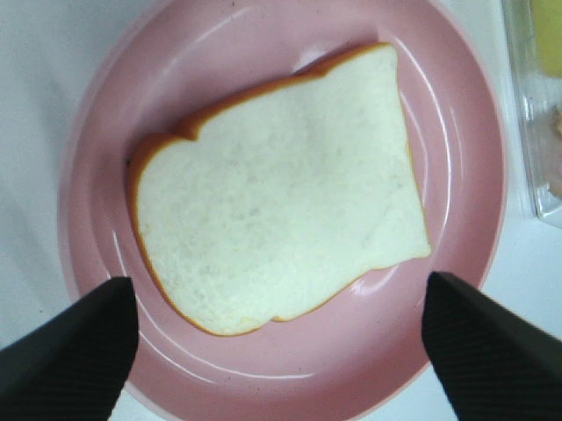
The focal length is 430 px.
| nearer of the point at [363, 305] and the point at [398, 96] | the point at [398, 96] |
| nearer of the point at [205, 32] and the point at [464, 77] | the point at [205, 32] |
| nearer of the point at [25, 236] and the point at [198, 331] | the point at [25, 236] |
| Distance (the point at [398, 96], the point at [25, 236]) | 0.169 m |
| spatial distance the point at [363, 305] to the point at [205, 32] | 0.162 m |
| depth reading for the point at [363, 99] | 0.192 m |
